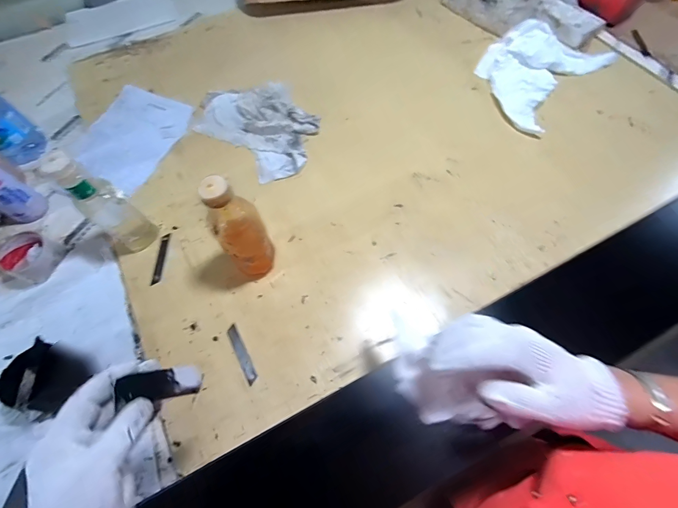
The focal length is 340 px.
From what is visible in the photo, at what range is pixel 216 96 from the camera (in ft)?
2.439

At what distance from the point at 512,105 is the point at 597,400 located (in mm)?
641

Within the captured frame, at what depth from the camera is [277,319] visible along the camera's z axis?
1.764ft

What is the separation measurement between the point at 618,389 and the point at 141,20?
4.130 ft

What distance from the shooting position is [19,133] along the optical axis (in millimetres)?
698

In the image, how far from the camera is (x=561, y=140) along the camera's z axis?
29.72 inches

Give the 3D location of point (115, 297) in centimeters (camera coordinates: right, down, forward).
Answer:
(-39.3, 7.7, 58.8)

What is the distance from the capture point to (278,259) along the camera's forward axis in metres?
0.586

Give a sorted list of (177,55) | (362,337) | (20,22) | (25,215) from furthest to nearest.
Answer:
(20,22), (177,55), (25,215), (362,337)

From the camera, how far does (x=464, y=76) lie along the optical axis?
2.590ft

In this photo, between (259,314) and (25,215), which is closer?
(259,314)

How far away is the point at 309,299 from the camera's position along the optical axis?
1.804 feet

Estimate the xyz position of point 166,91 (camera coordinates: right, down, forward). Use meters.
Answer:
(-0.409, -0.387, 0.794)

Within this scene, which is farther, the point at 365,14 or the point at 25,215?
the point at 365,14

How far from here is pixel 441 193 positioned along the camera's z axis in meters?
0.639

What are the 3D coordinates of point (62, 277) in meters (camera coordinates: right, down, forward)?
(-0.483, 0.042, 0.585)

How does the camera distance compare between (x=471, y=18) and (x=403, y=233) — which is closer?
(x=403, y=233)

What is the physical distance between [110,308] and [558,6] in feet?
3.852

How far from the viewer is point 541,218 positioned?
61.5 centimetres

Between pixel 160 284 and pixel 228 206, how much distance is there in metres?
0.243

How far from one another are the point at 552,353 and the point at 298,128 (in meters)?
0.598

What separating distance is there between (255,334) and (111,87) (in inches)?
27.91

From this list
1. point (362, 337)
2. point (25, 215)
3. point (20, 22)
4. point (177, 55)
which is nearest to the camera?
point (362, 337)
